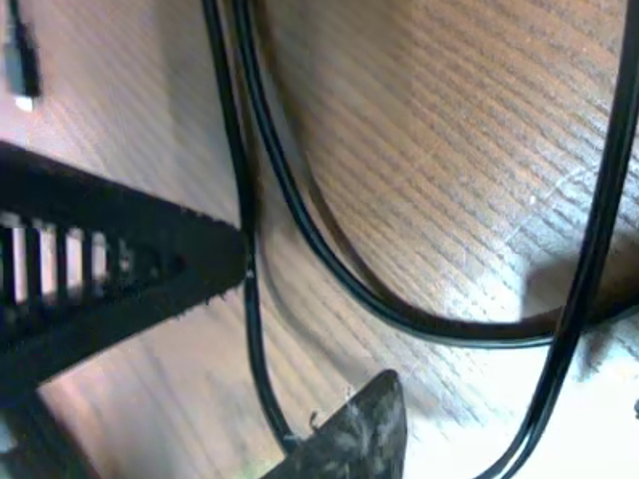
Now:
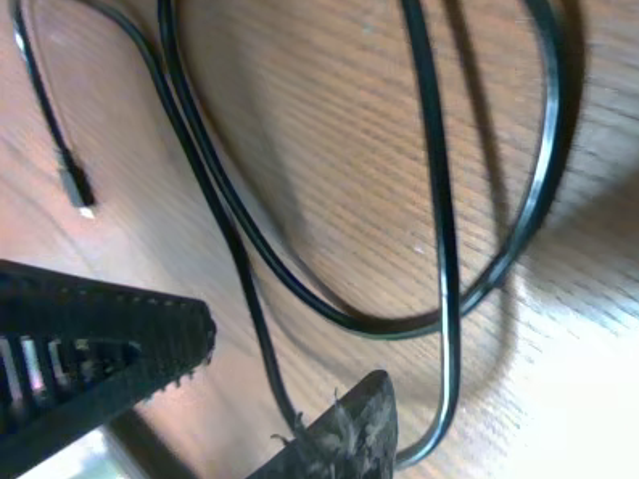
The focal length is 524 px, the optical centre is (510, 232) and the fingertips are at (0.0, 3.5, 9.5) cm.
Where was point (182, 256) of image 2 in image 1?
[154, 184]
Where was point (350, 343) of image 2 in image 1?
[375, 334]
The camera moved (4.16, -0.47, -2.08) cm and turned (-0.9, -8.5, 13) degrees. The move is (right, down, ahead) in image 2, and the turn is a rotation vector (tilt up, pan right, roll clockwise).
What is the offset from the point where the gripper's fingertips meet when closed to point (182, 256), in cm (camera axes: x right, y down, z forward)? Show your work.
Match in image 1: (154, 184)
Lens distortion: small
With the camera's turn undone = (154, 184) rotated by (0.9, 8.5, -13) degrees = (255, 246)
Parallax in x = 255 - 182 = 73 px
Pixels from centre = 255 - 510 = -255 px
Depth = (focal length * move right - pixels from centre * move ahead) / parallax = (524 * 4.16 - (-255) * (-2.08)) / 73 = (2179.84 - 530.4) / 73 = 1649.44 / 73 = 22.6 cm
Right of the camera ~ -14.3 cm
Down from the camera ~ 1.1 cm
Offset = (right, down, depth) - fingertips = (-14.3, 1.1, 22.6) - (0.0, 3.5, 9.5) = (-14.3, -2.4, 13.1) cm
Would the fingertips close on that exact spot? no
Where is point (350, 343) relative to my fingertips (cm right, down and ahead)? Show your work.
Match in image 1: (375, 334)
Lens distortion: small
With the camera's turn undone = (375, 334) rotated by (0.9, 8.5, -13) degrees = (480, 342)
Parallax in x = 480 - 350 = 130 px
Pixels from centre = 480 - 510 = -30 px
Depth = (focal length * move right - pixels from centre * move ahead) / parallax = (524 * 4.16 - (-30) * (-2.08)) / 130 = (2179.84 - 62.4) / 130 = 2117.44 / 130 = 16.3 cm
Right of the camera = (x - centre x) * depth / focal length = (350 - 510) * 16.3 / 524 = -5.0 cm
Down from the camera = (y - centre y) * depth / focal length = (343 - 232) * 16.3 / 524 = 3.5 cm
Offset = (right, down, depth) - fingertips = (-5.0, 3.5, 16.3) - (0.0, 3.5, 9.5) = (-5.0, 0.0, 6.8) cm
Would the fingertips close on that exact spot? no
